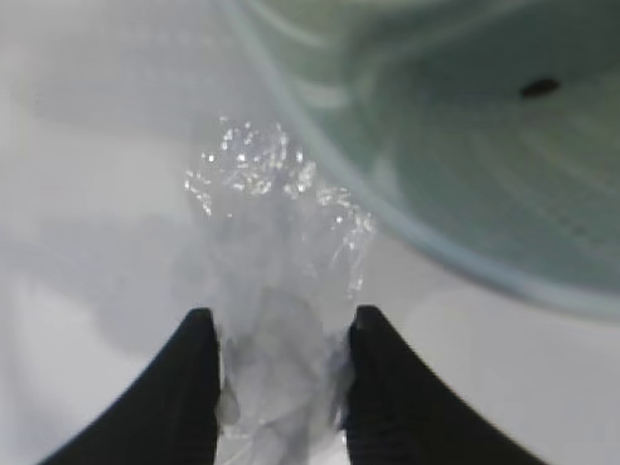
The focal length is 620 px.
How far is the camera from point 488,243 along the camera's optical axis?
139mm

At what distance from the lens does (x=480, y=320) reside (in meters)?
0.142

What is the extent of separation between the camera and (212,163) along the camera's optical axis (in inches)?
5.61

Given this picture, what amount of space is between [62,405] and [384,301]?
83mm

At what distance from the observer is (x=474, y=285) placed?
0.141 m

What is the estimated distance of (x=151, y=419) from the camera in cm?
8.0

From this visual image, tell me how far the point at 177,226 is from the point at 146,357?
1.29 inches

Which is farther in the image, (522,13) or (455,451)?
(522,13)

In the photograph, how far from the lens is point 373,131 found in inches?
5.39

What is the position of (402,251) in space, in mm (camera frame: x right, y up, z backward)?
(21, -4, -141)

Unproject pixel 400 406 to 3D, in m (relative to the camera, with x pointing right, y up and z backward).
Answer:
(0.012, -0.023, -0.085)

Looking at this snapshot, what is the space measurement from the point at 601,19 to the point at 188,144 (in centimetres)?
9.3

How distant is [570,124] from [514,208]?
0.069ft

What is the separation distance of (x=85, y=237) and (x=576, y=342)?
4.53 inches

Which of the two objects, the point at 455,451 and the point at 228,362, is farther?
the point at 228,362

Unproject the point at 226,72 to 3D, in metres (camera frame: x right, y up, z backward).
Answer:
(-0.019, 0.037, -0.140)

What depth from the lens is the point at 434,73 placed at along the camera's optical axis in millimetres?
134

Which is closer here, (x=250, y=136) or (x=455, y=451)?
(x=455, y=451)

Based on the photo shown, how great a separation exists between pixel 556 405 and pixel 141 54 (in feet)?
0.404

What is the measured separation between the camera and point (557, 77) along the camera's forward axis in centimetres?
13.2

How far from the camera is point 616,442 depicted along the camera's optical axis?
0.143 meters
